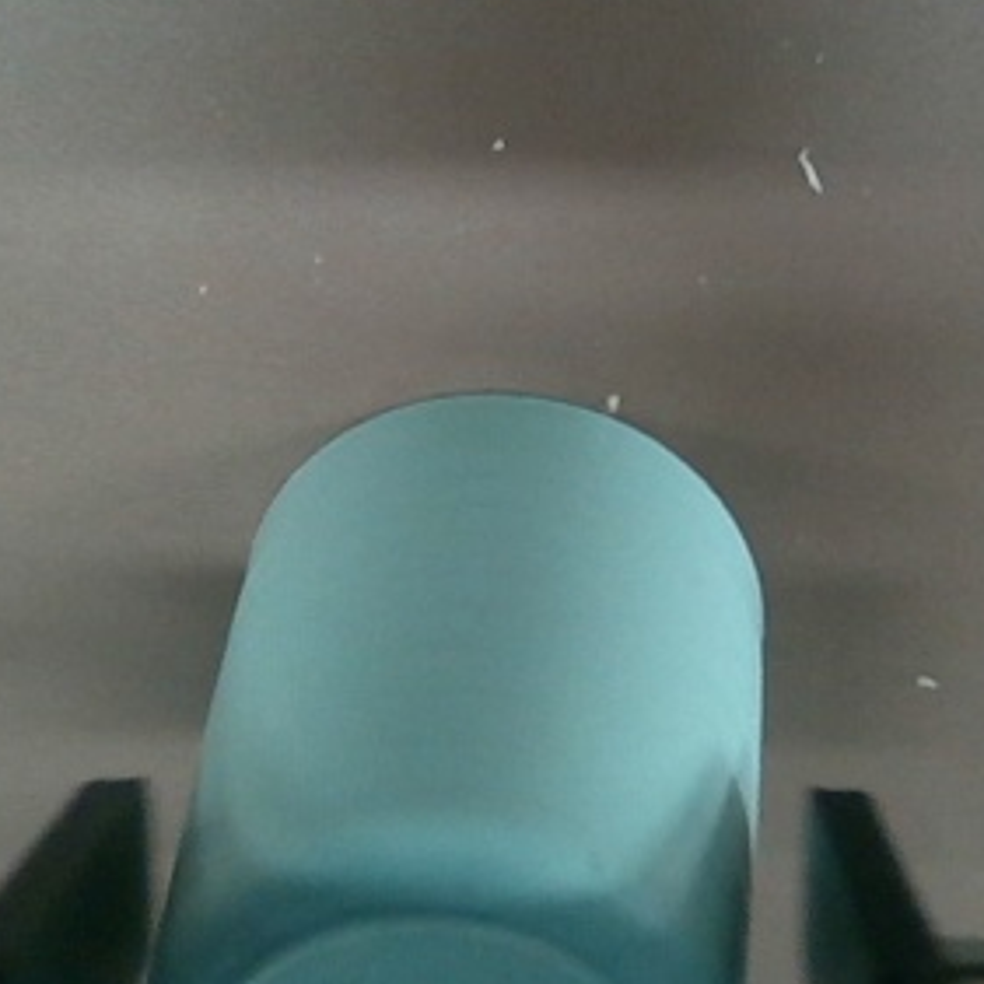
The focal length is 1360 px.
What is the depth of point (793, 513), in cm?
19.3
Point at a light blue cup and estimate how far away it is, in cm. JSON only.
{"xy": [453, 940], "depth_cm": 11.5}
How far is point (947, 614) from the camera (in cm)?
19.8
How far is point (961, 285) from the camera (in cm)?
18.0
